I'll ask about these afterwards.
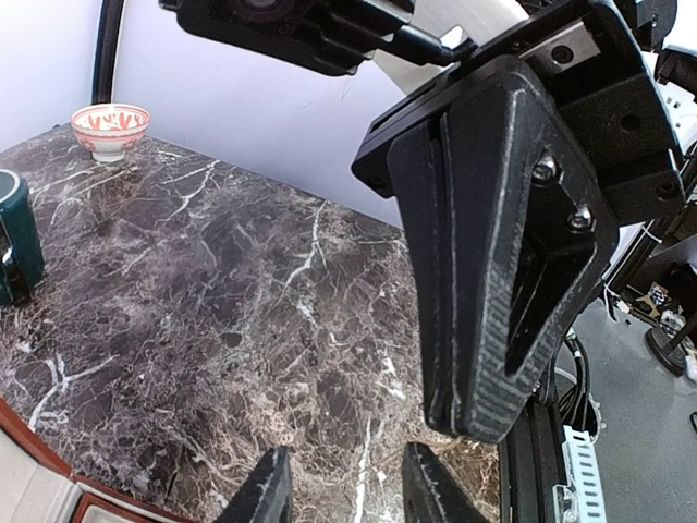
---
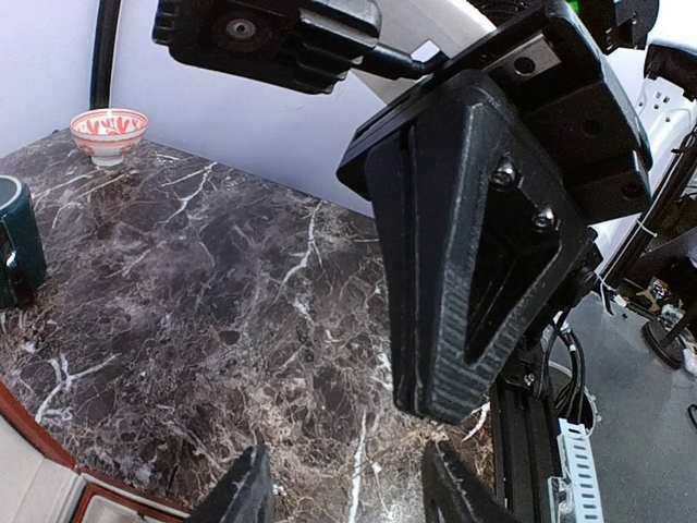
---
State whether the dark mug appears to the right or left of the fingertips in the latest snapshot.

Left

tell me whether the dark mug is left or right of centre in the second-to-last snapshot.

Left

